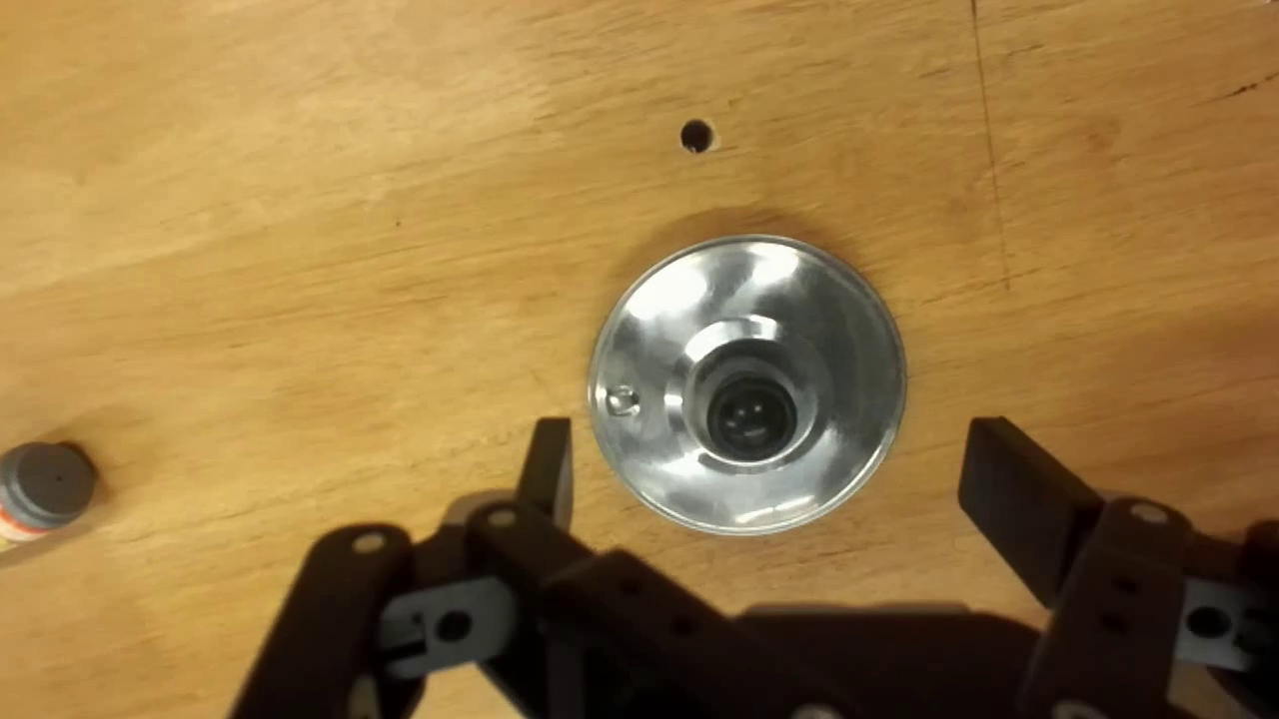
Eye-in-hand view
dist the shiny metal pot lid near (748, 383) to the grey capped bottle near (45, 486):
21.6 centimetres.
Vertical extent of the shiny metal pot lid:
2.8 centimetres.
